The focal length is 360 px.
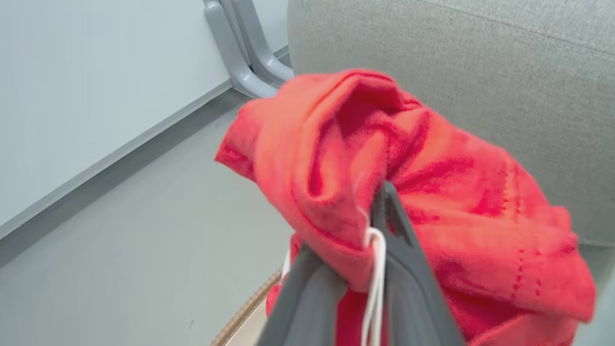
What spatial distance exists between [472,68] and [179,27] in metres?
0.544

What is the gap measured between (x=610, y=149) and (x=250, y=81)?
649mm

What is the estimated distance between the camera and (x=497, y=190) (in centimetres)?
10.4

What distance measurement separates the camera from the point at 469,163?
103 millimetres

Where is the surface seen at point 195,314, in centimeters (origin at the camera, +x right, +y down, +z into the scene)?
(-16.2, 20.7, 55.2)

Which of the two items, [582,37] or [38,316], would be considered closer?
[582,37]

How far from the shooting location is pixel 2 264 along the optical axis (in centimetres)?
68.1

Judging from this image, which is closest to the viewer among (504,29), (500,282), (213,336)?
(500,282)

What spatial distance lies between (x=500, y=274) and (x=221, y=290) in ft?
1.761

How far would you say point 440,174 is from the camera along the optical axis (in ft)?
0.335

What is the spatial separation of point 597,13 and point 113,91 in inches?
27.55

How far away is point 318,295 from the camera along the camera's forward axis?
0.070m

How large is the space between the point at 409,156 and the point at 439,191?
13 millimetres

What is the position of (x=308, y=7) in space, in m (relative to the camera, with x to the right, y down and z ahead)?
(0.002, -0.232, 0.511)

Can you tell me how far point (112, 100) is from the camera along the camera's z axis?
0.668 m

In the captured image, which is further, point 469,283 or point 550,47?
point 550,47

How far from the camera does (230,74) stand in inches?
31.48

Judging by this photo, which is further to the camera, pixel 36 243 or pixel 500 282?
pixel 36 243

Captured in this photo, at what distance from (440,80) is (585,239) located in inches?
9.75

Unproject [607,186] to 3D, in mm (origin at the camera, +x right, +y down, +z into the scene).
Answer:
(298, 14, 327)

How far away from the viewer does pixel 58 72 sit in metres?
0.593

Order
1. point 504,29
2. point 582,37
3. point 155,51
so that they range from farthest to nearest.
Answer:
point 155,51, point 504,29, point 582,37

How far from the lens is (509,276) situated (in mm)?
84
